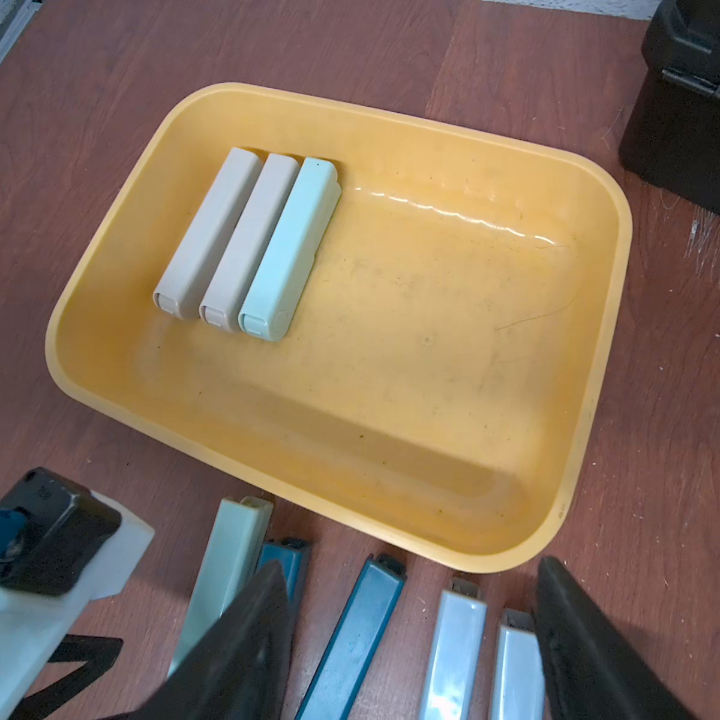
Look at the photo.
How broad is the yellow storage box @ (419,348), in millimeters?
It's about 254 mm across.
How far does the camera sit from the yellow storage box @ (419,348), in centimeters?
Depth: 31.1 cm.
